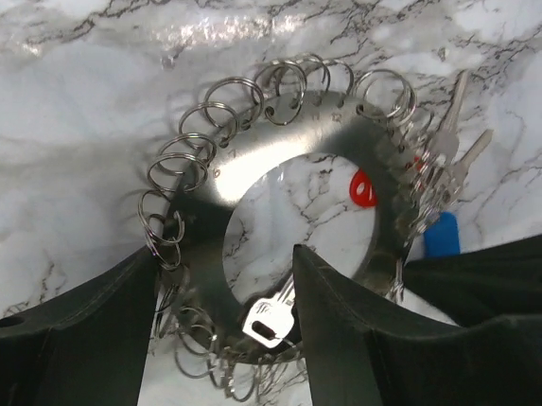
Does hugging the left side of the frame give more or less clearance from the red tag at [362, 193] than hugging the right side? -> more
A tray lid slides in from the camera's right side. Which is hidden last: the silver key at [270, 313] or the red tag at [362, 193]? -> the silver key
Cutting away the image from the top down, is the red tag at [362, 193] gone before the silver key at [270, 313]? -> yes
